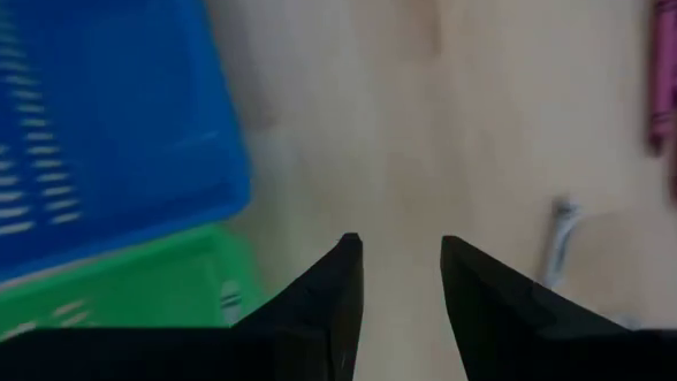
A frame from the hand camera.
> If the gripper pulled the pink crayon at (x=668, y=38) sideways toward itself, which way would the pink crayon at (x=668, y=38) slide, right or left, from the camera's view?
left
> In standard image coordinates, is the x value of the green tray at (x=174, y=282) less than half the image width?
yes
